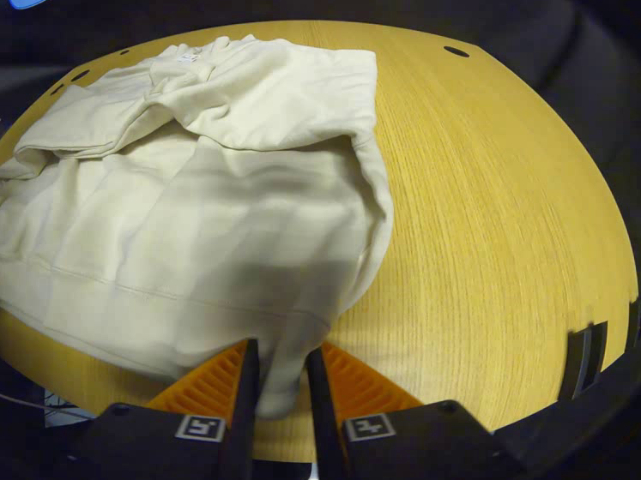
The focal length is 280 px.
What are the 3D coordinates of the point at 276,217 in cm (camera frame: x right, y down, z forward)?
(-2.8, -1.7, 17.7)

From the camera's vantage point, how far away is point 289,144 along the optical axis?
0.203 m

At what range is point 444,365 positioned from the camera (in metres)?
0.140

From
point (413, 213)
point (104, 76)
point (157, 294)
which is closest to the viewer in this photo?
point (157, 294)

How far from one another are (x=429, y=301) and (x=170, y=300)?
6.20 inches

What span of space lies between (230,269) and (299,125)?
0.481 ft

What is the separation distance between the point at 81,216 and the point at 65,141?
0.461ft

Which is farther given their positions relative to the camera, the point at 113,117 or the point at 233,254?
the point at 113,117

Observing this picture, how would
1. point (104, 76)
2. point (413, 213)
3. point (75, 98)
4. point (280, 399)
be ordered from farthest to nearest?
point (104, 76)
point (75, 98)
point (413, 213)
point (280, 399)

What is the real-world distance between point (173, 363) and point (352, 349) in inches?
3.97

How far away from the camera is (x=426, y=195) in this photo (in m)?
0.200

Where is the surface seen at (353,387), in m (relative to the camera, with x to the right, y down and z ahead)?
(0.016, 0.069, 0.098)

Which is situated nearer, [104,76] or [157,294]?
[157,294]

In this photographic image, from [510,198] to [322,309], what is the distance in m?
0.202

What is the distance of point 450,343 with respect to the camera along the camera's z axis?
0.483ft

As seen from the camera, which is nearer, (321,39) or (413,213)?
(413,213)

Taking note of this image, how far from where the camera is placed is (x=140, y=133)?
0.665 feet

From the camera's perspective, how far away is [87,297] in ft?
0.437

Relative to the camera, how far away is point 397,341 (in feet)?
0.484

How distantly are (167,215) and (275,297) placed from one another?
97 millimetres

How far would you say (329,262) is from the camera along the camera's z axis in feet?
0.526

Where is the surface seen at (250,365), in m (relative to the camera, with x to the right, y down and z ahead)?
(-0.030, 0.067, 0.113)

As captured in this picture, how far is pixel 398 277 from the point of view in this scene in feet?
0.548
